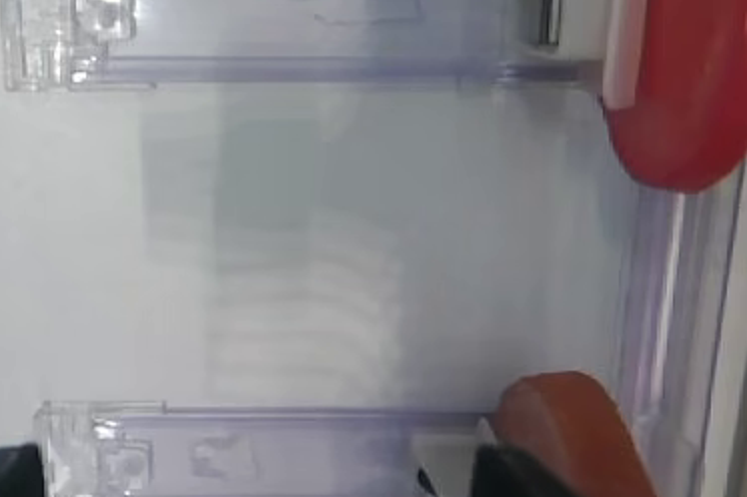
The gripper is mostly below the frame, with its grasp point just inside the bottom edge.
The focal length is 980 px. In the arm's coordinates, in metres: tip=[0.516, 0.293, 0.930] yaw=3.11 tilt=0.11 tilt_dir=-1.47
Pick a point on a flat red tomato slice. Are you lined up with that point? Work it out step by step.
Flat red tomato slice: at (701, 3)
Going straight down, the gripper lands at: (259, 218)
Offset right in the picture ~ 0.082 m
Offset up in the picture ~ 0.057 m
Picture right, in the arm's axes = (cos(yaw), sin(yaw)) = (cos(3.11), sin(3.11)) = (-1.000, 0.032)
Picture up, in the arm's axes = (-sin(yaw), cos(yaw)) = (-0.032, -1.000)
Move = offset right * picture right + offset up * picture up = 0.082 * (-1.000, 0.032) + 0.057 * (-0.032, -1.000) = (-0.084, -0.054) m
Target = tip + move = (0.516, 0.293) + (-0.084, -0.054) = (0.432, 0.239) m
Length of the move = sqrt((-0.084)**2 + (-0.054)**2) = 0.100 m
Lined up (within 0.02 m)? 0.100 >= 0.02, so no
